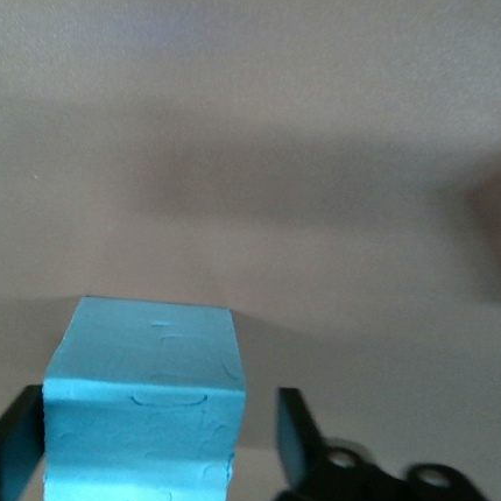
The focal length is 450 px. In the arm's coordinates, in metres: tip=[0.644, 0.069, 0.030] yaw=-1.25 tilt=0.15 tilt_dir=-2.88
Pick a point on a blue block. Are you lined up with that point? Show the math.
Blue block: pixel (145, 381)
Going straight down, the gripper lands at: (166, 402)
Gap right in the picture ≈ -0.005 m
Gap up in the picture ≈ 0.024 m
Picture right, in the arm's axes = (cos(yaw), sin(yaw)) = (cos(-1.25), sin(-1.25)) = (0.315, -0.949)
Picture up, in the arm's axes = (-sin(yaw), cos(yaw)) = (0.949, 0.315)
Move = gap right * picture right + gap up * picture up = -0.005 * (0.315, -0.949) + 0.024 * (0.949, 0.315) = (0.021, 0.012) m
Target = tip + move = (0.644, 0.069) + (0.021, 0.012) = (0.665, 0.081) m
Distance to move = sqrt(0.021^2 + 0.012^2) = 0.024 m
Lined up (within 0.02 m)? 0.024 >= 0.02, so no
